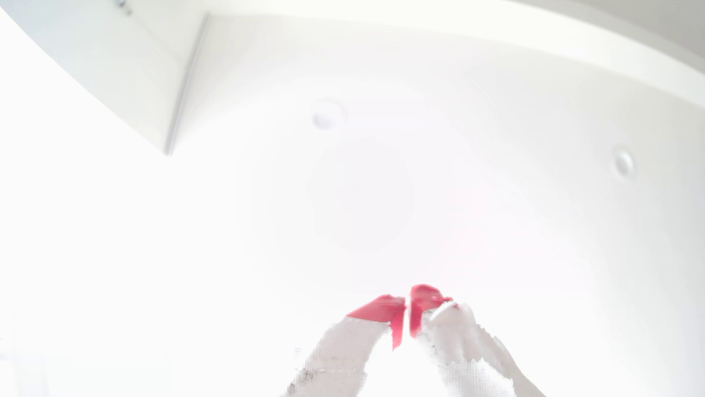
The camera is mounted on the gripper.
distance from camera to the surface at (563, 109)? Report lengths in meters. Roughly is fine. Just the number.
0.27
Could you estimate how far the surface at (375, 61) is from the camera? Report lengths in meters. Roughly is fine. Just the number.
0.27
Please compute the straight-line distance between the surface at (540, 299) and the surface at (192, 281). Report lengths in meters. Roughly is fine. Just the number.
0.22
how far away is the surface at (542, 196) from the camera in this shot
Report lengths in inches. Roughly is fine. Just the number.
10
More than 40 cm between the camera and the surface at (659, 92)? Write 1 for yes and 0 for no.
0
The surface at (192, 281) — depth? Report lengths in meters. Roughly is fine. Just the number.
0.26
